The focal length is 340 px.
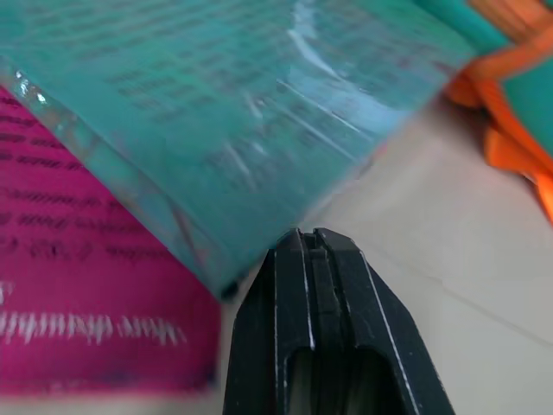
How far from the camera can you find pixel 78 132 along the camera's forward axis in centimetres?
8.7

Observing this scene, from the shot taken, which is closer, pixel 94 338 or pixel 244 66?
pixel 94 338

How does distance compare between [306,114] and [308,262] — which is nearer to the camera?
[308,262]

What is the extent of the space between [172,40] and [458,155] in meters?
0.15

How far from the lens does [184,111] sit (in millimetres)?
89

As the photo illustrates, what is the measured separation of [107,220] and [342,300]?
0.06 meters

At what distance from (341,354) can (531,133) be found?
15.2 centimetres

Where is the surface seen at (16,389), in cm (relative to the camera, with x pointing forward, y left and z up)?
(7.5, 5.8, -4.1)

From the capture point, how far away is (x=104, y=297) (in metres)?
0.08

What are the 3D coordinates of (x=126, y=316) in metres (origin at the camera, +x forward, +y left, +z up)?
(0.077, 0.033, -0.025)

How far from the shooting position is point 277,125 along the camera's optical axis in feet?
0.31

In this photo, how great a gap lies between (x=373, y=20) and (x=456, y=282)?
10.5 cm

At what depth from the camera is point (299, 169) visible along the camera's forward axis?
0.286 ft

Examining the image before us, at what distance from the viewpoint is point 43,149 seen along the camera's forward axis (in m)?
0.09

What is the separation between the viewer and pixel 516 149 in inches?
6.45

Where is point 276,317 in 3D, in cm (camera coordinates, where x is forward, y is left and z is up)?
(6.1, -0.1, -2.0)

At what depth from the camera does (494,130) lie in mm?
166

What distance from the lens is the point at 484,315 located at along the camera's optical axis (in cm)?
12.5

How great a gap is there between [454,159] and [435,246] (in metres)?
0.06

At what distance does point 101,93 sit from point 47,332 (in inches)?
2.34
